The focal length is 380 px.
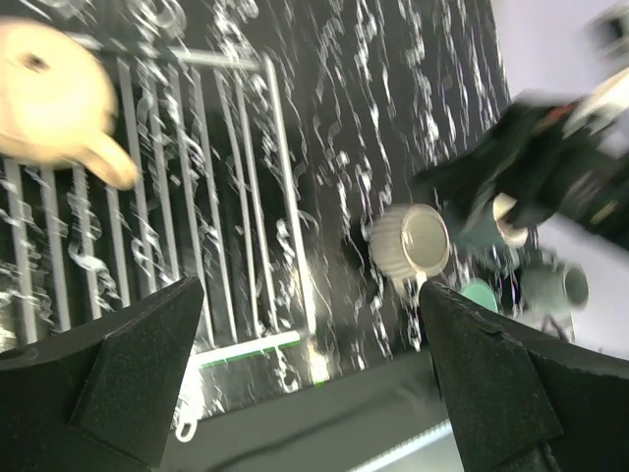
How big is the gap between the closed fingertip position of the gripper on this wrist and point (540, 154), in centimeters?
21.0

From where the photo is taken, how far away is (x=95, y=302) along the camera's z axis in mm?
369

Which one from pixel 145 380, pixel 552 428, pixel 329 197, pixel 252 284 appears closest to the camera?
pixel 552 428

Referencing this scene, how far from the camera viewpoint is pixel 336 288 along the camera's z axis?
0.512 meters

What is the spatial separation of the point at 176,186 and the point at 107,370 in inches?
14.59

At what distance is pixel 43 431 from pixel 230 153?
1.394 ft

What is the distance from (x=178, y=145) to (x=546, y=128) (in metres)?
0.359

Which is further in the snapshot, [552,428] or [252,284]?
[252,284]

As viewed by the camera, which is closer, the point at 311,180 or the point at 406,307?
the point at 311,180

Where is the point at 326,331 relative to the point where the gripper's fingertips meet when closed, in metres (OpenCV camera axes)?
(0.016, 0.100, 0.345)

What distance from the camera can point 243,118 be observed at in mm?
478

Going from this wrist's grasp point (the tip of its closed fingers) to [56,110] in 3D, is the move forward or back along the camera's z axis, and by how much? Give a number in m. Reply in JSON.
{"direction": "forward", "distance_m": 0.118}

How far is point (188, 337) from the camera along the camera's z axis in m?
0.132

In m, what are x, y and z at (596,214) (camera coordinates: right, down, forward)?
(0.186, -0.016, 0.252)

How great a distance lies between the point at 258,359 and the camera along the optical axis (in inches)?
17.44

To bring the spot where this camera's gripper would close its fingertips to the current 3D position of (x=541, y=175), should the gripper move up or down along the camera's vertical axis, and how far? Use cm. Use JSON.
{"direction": "up", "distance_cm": 6.4}

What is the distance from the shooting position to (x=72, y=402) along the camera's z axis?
6.9cm

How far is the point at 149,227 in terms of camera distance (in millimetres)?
404

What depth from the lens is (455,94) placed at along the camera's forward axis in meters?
0.703

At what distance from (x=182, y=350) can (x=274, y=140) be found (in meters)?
0.404

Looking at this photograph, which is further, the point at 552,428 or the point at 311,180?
the point at 311,180

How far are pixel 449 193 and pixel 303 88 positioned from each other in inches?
11.75

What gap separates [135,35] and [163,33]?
0.091 meters

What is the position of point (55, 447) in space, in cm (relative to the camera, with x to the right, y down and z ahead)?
(-4.7, 3.7, 6.8)

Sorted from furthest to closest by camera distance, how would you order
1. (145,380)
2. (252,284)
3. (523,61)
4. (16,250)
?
1. (523,61)
2. (252,284)
3. (16,250)
4. (145,380)

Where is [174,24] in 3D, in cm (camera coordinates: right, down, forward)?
(-16.7, -25.5, 44.8)

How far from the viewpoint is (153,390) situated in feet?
0.343
